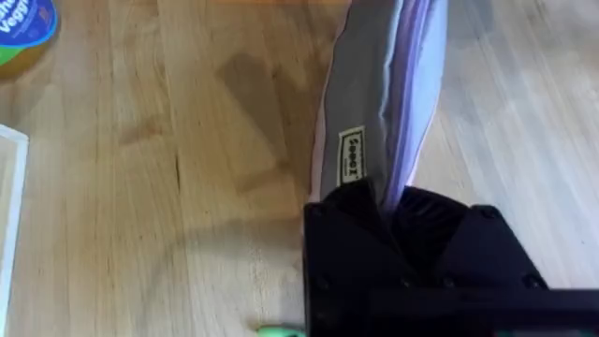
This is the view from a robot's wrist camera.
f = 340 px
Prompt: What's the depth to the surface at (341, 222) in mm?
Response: 129

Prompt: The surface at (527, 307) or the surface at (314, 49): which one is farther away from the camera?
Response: surface at (314, 49)

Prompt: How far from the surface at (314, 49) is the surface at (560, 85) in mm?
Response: 209

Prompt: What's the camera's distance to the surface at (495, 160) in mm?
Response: 271

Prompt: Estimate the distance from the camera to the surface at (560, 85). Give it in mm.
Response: 285

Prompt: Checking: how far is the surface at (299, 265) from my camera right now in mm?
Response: 256

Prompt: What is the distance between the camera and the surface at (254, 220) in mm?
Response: 265

